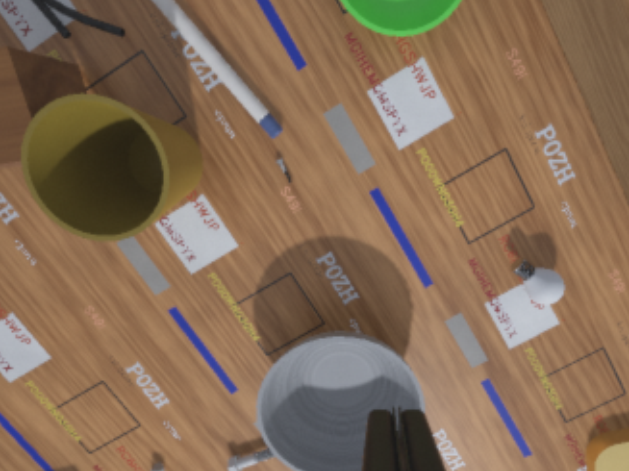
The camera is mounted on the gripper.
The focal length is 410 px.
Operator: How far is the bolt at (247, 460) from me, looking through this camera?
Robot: The camera's distance to the bolt at (247, 460) comes out to 333 mm.
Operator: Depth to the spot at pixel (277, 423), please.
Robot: The range from the camera to the spot at pixel (277, 423) is 299 mm.
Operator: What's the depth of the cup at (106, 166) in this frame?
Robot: From the viewpoint of this photo, the cup at (106, 166) is 273 mm away.
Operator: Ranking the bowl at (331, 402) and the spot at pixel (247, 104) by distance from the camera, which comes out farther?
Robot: Between the bowl at (331, 402) and the spot at pixel (247, 104), the greater distance from the camera belongs to the bowl at (331, 402).
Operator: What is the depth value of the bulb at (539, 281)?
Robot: From the viewpoint of this photo, the bulb at (539, 281) is 263 mm away.
